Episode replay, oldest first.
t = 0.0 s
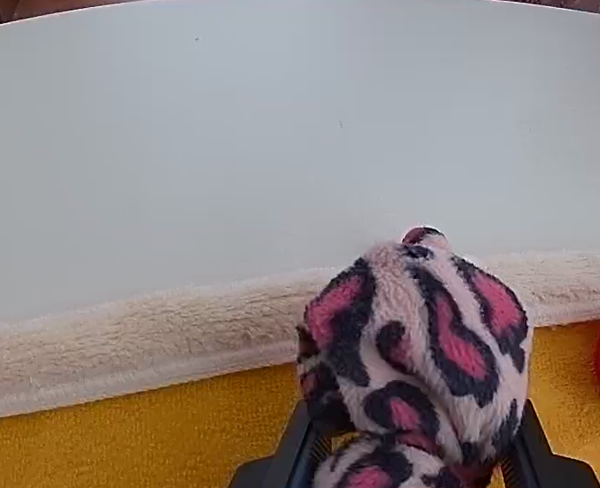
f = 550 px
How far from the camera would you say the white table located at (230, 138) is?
20.4 cm
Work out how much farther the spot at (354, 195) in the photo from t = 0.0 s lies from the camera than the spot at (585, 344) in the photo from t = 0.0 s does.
3.0 cm
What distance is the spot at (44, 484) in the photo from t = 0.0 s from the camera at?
13.9 cm
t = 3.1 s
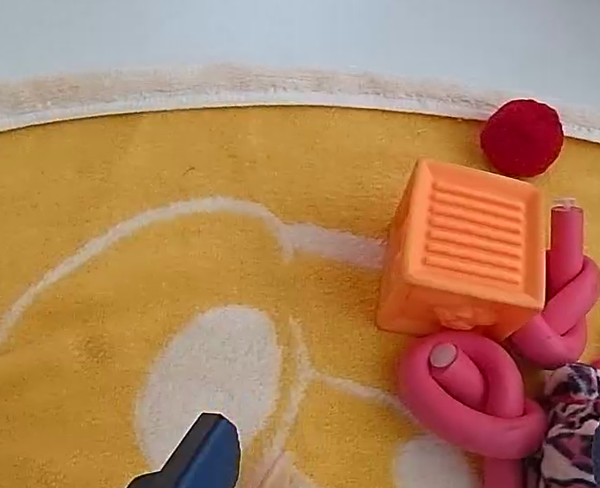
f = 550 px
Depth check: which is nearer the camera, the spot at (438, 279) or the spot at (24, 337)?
The spot at (438, 279)
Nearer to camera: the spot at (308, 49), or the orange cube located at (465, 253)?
The orange cube located at (465, 253)
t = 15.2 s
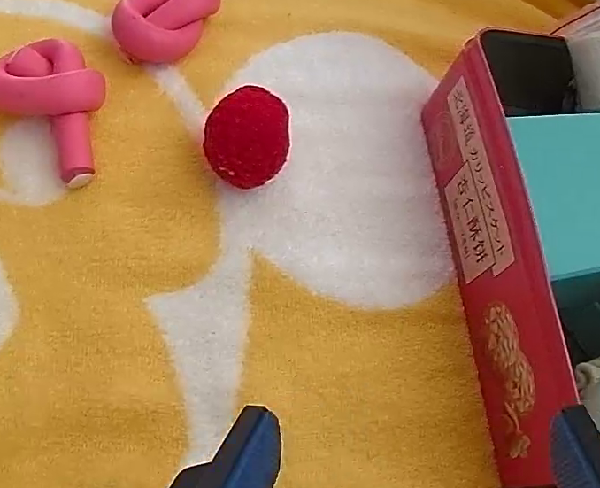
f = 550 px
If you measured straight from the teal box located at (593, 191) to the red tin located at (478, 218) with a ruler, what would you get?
5.0 cm
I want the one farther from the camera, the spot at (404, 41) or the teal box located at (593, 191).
The spot at (404, 41)
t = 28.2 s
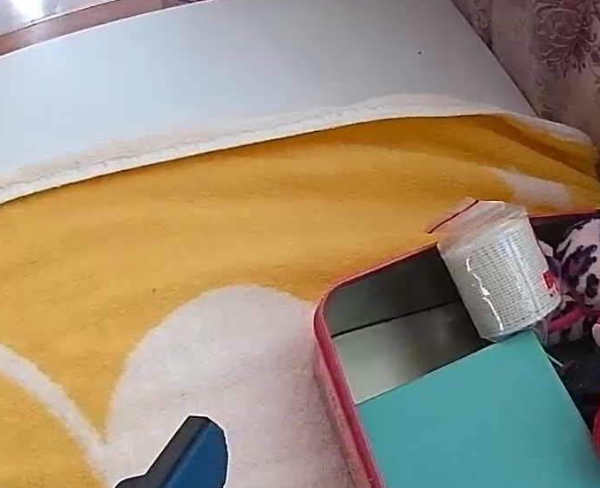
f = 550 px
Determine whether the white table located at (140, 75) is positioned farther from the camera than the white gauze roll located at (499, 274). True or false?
True
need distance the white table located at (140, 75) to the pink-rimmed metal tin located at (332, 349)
27.8 cm
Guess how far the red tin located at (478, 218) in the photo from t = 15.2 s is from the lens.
21.9 cm
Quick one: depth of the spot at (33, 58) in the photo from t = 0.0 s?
22.8 cm
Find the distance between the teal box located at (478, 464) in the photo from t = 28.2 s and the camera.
17.1 cm
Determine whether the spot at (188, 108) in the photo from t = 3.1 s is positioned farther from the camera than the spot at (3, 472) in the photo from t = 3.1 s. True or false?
True
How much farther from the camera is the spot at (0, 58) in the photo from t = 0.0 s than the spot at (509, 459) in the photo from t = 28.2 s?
6.1 cm
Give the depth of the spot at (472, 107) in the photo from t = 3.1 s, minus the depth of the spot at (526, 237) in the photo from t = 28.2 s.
8.3 cm
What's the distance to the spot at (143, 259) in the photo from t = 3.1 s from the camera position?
23.5 cm
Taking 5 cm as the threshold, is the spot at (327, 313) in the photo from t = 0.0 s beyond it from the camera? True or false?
True
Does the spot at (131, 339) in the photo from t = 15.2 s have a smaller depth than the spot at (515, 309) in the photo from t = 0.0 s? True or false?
False
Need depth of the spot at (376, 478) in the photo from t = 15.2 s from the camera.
19.0 cm
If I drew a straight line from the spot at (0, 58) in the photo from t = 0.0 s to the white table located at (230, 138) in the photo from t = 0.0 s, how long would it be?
13.7 cm
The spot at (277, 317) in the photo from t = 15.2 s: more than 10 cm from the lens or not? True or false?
True
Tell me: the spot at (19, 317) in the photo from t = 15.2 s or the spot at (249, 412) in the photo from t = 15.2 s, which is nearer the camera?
The spot at (249, 412) in the photo from t = 15.2 s
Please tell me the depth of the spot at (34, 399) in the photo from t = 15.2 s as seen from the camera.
17.9 cm
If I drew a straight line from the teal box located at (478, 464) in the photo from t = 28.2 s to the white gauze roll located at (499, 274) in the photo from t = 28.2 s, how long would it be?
7.1 cm
